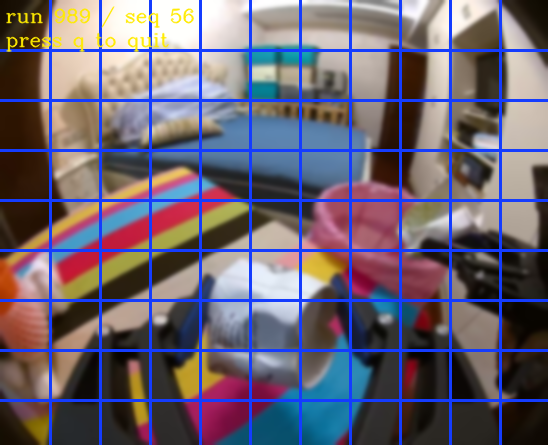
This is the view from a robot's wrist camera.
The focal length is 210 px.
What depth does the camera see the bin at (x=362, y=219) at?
0.419 m
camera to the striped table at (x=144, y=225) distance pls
0.292 m
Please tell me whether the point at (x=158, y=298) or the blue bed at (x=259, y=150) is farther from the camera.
The blue bed at (x=259, y=150)
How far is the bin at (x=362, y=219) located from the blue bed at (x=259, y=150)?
0.739 m
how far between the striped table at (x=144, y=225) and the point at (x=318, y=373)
0.317 m
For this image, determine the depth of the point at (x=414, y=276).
0.209 m
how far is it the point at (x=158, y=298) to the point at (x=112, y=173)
1.691 m
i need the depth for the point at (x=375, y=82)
2.694 m
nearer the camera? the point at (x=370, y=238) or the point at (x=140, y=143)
The point at (x=370, y=238)
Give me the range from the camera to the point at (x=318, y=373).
0.083 m
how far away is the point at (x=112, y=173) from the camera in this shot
1.306 m
